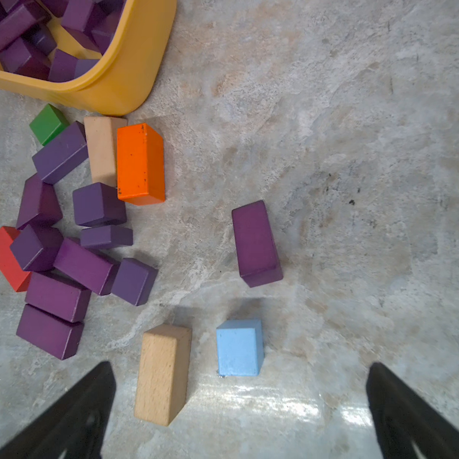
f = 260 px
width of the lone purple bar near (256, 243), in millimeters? Something like 32 millimeters.
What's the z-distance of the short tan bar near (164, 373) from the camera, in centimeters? About 20.9 centimeters from the camera.
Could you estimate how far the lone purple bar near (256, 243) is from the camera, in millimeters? About 214 millimeters.
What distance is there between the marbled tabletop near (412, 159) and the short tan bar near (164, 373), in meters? Roughly 0.262 meters in a straight line.
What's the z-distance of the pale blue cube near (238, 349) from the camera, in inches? 7.9 inches from the camera.
